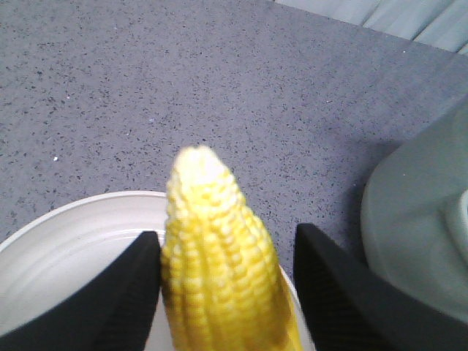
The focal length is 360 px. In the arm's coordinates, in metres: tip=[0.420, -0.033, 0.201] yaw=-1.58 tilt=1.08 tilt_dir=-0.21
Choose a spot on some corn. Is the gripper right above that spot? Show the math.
Corn: at (228, 303)
Going straight down, the gripper lands at: (226, 250)
Error right in the image ≈ -0.001 m
Error up in the image ≈ -0.017 m
Image right, in the arm's axes = (cos(yaw), sin(yaw)) = (cos(-1.58), sin(-1.58)) = (-0.009, -1.000)
Image up, in the arm's axes = (-sin(yaw), cos(yaw)) = (1.000, -0.009)
Move = error right · image right + error up · image up = -0.001 · (-0.009, -1.000) + (-0.017) · (1.000, -0.009) = (-0.017, 0.001) m
Target = tip + move = (0.420, -0.033) + (-0.017, 0.001) = (0.403, -0.032) m
Length of the move = √((-0.017)² + 0.001²) = 0.017 m
Lined up (within 0.02 m)? 0.017 < 0.02, so yes
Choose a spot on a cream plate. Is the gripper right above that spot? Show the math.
Cream plate: at (80, 237)
Going straight down, the gripper lands at: (226, 250)
Error right in the image ≈ -0.047 m
Error up in the image ≈ 0.046 m
Image right, in the arm's axes = (cos(yaw), sin(yaw)) = (cos(-1.58), sin(-1.58)) = (-0.009, -1.000)
Image up, in the arm's axes = (-sin(yaw), cos(yaw)) = (1.000, -0.009)
Move = error right · image right + error up · image up = -0.047 · (-0.009, -1.000) + 0.046 · (1.000, -0.009) = (0.046, 0.047) m
Target = tip + move = (0.420, -0.033) + (0.046, 0.047) = (0.466, 0.014) m
Length of the move = √(0.046² + 0.047²) = 0.066 m
Lined up (within 0.02 m)? 0.066 ≥ 0.02, so no
